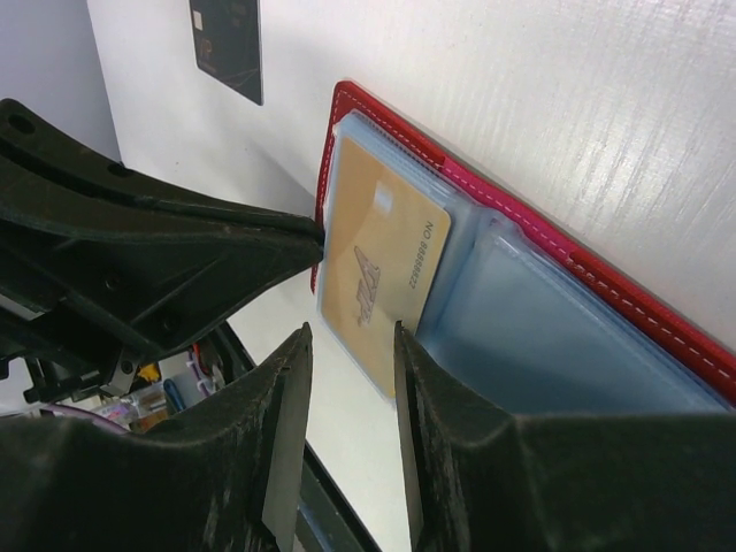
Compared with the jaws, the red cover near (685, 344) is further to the right in the image.
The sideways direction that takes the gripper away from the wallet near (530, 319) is left.
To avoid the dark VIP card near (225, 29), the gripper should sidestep right.
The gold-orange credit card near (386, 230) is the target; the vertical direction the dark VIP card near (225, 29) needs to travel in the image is down.
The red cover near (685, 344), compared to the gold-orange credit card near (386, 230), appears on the right side in the image.
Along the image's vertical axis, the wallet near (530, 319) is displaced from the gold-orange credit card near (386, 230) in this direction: down.
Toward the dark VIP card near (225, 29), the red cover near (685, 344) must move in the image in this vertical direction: up.
